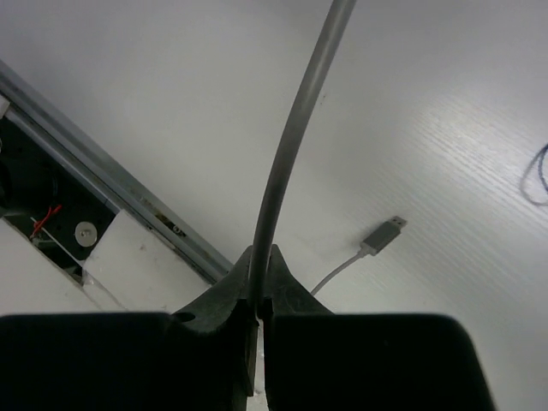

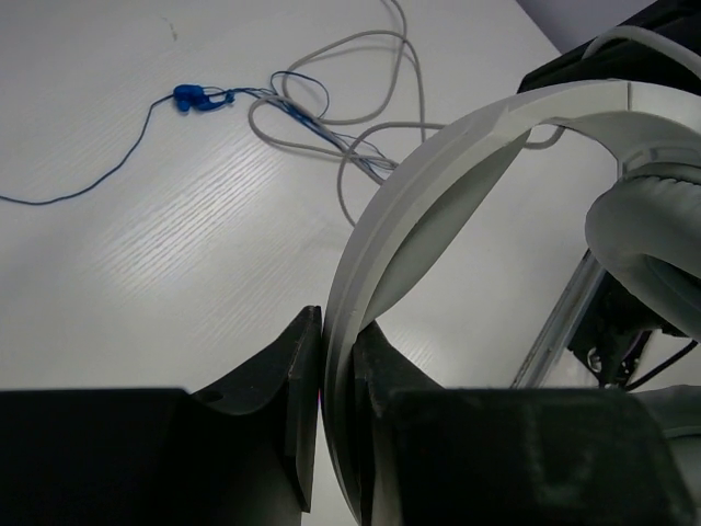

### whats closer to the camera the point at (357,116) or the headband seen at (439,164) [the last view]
headband seen at (439,164)

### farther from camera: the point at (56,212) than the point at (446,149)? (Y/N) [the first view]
Y.

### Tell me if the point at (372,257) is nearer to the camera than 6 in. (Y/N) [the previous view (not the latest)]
N.

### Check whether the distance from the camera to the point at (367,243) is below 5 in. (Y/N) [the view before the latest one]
N.

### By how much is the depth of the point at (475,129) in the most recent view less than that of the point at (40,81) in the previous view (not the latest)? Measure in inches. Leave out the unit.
11.6

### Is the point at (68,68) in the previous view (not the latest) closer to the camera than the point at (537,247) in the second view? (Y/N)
Y.

